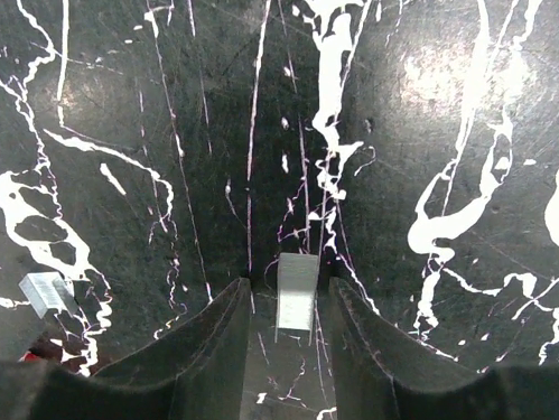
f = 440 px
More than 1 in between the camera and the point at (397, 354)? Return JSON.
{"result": true}

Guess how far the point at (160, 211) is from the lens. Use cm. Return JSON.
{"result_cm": 13.8}

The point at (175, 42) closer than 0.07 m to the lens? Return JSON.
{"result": false}

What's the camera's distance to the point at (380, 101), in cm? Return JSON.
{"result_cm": 11.3}

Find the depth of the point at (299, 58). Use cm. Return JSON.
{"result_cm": 10.9}

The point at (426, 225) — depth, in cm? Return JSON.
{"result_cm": 13.3}

